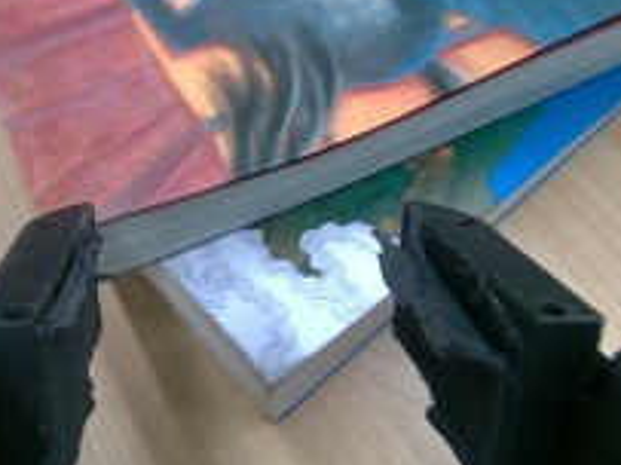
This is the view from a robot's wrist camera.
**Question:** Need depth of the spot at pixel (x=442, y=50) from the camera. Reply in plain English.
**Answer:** The depth is 147 mm.

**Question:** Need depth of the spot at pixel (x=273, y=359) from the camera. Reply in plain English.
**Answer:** The depth is 122 mm.

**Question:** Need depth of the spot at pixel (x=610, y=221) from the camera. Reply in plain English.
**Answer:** The depth is 201 mm.

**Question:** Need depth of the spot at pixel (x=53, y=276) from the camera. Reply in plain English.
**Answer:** The depth is 75 mm.

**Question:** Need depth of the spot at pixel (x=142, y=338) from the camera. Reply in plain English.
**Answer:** The depth is 159 mm.

